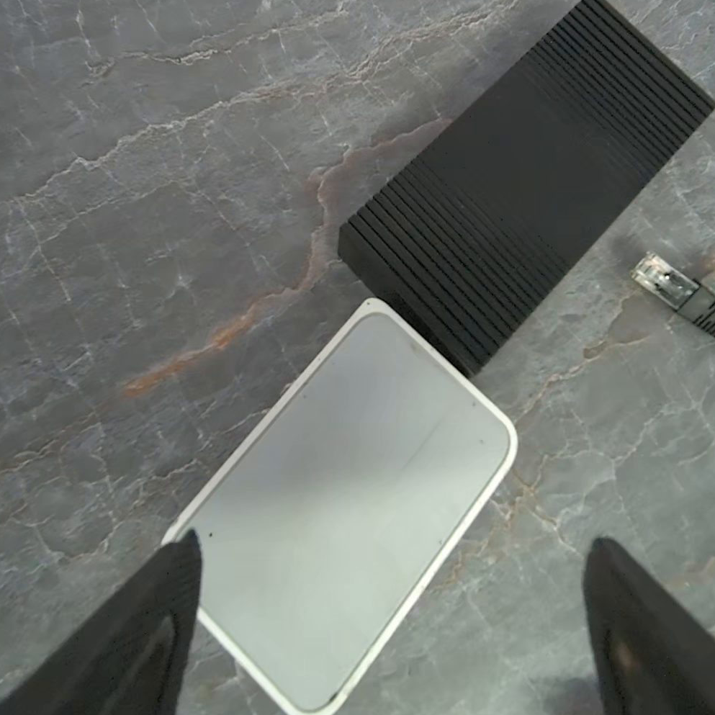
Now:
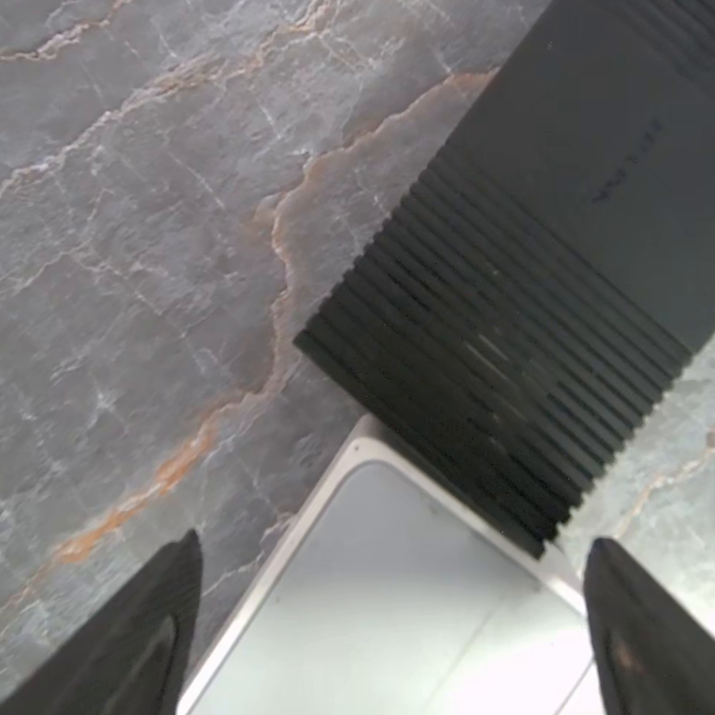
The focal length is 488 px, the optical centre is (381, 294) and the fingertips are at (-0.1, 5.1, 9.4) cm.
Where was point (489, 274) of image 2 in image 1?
[447, 219]
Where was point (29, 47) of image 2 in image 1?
[175, 56]
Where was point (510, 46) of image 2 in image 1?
[467, 106]
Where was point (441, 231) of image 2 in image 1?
[422, 193]
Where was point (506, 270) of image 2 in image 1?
[456, 217]
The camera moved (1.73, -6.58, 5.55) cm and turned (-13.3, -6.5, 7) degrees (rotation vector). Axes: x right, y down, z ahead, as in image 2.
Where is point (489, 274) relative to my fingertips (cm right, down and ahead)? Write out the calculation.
Same point in image 1: (447, 219)
Lens distortion: small
Without the rotation = (447, 219) rotated by (13.3, 6.5, -7) degrees = (493, 81)
Parallax in y = 81 - 274 = -193 px
Pixels from centre = 81 - 294 = -213 px
Depth = (focal length · move down - pixels from centre · move ahead) / parallax = (488 · (-6.58) - (-213) · 5.55) / (-193) = (-3211.04 - (-1182.15)) / (-193) = -2028.89 / (-193) = 10.5 cm
Right of the camera = (x - centre x) · depth / focal length = (489 - 381) · 10.5 / 488 = 2.3 cm
Down from the camera = (y - centre y) · depth / focal length = (274 - 294) · 10.5 / 488 = -0.4 cm
From the fingertips = (right, down, depth) - fingertips = (2.3, -0.4, 10.5) - (-0.1, 5.1, 9.4) = (2.4, -5.5, 1.1) cm
Between the fingers? no
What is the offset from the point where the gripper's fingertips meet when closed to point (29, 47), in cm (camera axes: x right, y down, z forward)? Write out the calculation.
Same point in image 1: (175, 56)
Lens distortion: small
Without the rotation = (175, 56) rotated by (13.3, 6.5, -7) degrees = (176, -60)
Parallax in x = 176 - 29 = 147 px
Pixels from centre = 176 - 381 = -205 px
Depth = (focal length · move right - pixels from centre · move ahead) / parallax = (488 · 1.73 - (-205) · 5.55) / 147 = (844.24 - (-1137.75)) / 147 = 1981.99 / 147 = 13.5 cm
Right of the camera ≈ -9.8 cm
Down from the camera ≈ -6.4 cm
From the fingertips = (right, down, depth) - fingertips = (-9.8, -6.4, 13.5) - (-0.1, 5.1, 9.4) = (-9.7, -11.5, 4.1) cm
Between the fingers? no
